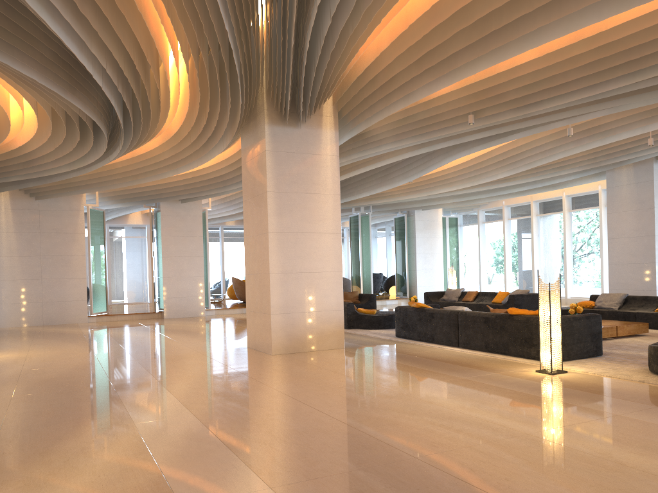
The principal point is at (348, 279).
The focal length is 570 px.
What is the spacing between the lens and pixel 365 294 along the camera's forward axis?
16.8 meters

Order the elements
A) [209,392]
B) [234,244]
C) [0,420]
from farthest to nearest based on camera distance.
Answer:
1. [234,244]
2. [209,392]
3. [0,420]

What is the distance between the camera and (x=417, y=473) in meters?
3.44

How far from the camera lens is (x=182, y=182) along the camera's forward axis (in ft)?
50.7

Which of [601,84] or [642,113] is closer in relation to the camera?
[601,84]

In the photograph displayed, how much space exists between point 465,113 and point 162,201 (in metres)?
10.8

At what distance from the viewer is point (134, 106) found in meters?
10.2

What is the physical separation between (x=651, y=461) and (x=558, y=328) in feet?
10.2

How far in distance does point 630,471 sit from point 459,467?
990 millimetres

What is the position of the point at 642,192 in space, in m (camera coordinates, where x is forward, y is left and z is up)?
(13.15, -6.79, 2.01)

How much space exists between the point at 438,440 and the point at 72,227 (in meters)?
15.2

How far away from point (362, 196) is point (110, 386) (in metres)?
11.8

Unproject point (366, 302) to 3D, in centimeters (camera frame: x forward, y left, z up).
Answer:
(1646, -52, -67)

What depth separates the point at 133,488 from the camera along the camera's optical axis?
10.9 feet

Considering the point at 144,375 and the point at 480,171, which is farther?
the point at 480,171

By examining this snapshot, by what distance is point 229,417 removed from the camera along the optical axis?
4940mm

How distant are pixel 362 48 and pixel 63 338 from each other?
29.6ft

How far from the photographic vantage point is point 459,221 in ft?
76.0

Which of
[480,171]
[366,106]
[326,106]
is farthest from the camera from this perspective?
[480,171]

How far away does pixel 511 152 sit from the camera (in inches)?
503

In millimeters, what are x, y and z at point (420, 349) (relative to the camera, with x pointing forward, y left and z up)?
(8871, -1118, -1093)

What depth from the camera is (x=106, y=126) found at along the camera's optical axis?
8934 mm

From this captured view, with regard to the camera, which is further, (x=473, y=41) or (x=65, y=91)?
(x=65, y=91)
